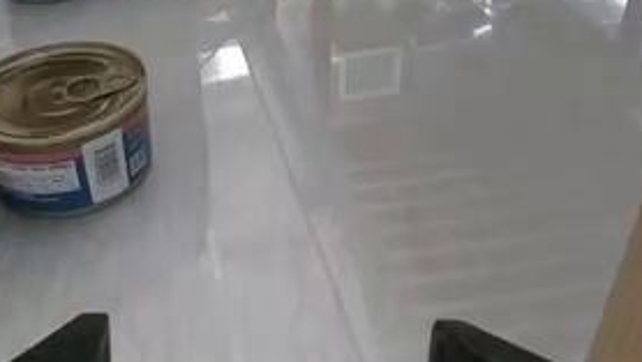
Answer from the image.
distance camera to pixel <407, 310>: 0.28 m
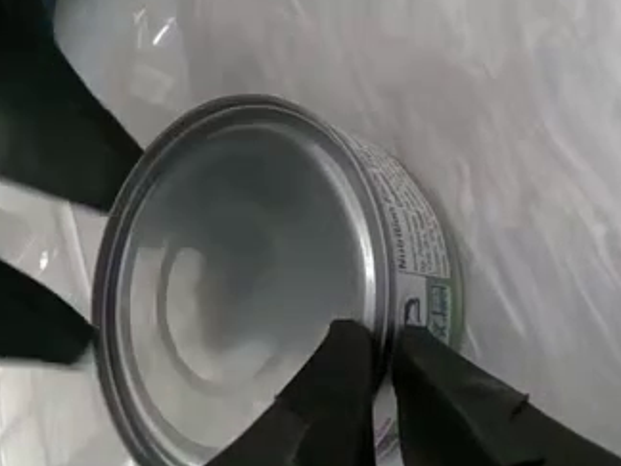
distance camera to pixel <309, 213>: 0.12 m
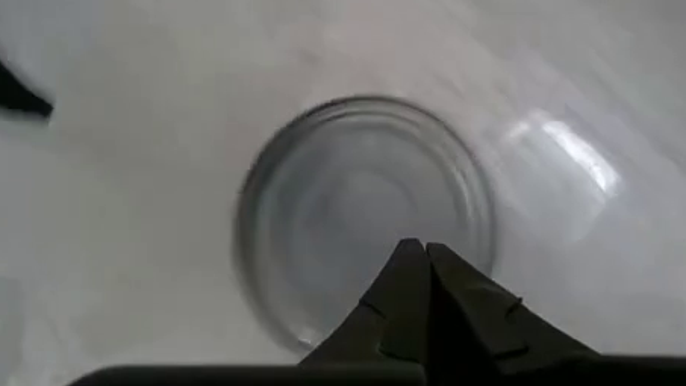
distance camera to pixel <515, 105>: 0.18 m
